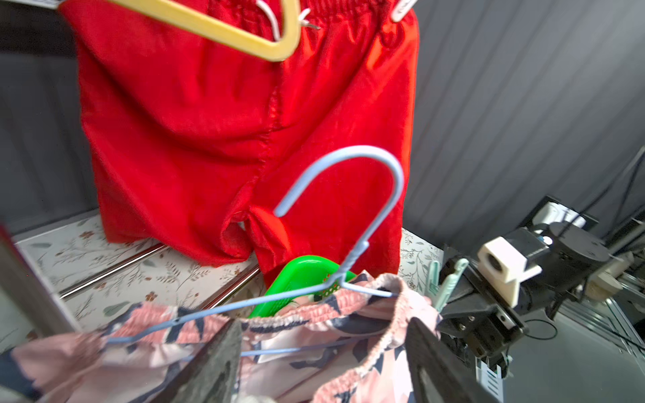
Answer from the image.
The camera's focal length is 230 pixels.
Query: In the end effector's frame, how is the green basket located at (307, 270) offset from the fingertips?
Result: 1.0 in left, 7.9 in down and 9.8 in forward
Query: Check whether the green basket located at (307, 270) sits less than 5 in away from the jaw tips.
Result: no
